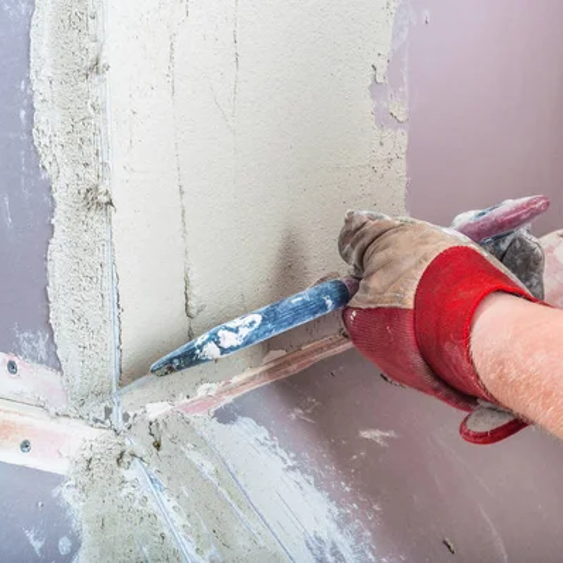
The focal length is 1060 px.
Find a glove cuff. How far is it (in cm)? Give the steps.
Location: (454, 326)
Opposite edges: (450, 248), (476, 442)
Size in the image = sqrt((476 - 450)**2 + (442 - 248)**2) = 196 px
True size ~ 11.5 cm
Depth = focal length * true size / size in the image = 1060 * 11.5 / 196 = 62.2 cm
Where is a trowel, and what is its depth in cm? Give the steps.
Location: (334, 292)
Opposite edges: (150, 371), (546, 198)
Size in the image = sqrt((546 - 150)**2 + (371 - 198)**2) = 432 px
True size ~ 27.2 cm
Depth = focal length * true size / size in the image = 1060 * 27.2 / 432 = 66.7 cm
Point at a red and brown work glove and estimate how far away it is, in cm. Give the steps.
Location: (432, 307)
Opposite edges: (378, 214), (497, 440)
Size in the image = sqrt((497 - 378)**2 + (440 - 214)**2) = 255 px
True size ~ 15.5 cm
Depth = focal length * true size / size in the image = 1060 * 15.5 / 255 = 64.4 cm
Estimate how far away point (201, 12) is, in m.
0.637
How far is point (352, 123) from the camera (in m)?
0.775
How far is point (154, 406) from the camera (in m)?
0.680
